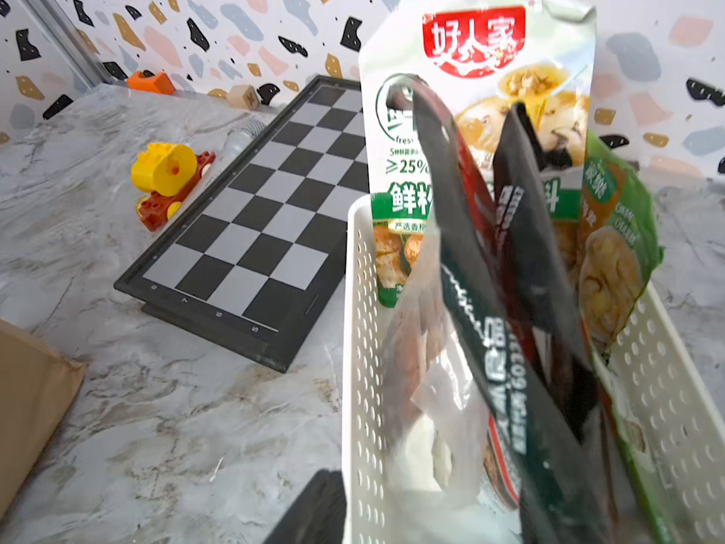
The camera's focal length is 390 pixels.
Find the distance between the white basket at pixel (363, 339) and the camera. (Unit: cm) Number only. 30.1
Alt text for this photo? A white basket of food packets sits on a marbled surface near a black and white checkered board and some small toys.
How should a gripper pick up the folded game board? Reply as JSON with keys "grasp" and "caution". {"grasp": "pinch one of its edges across its thickness", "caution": "keep it level and clear of the basket beside it"}
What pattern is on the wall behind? It has a terrazzo-like pattern of irregular black, grey, pink and tan patches on white.
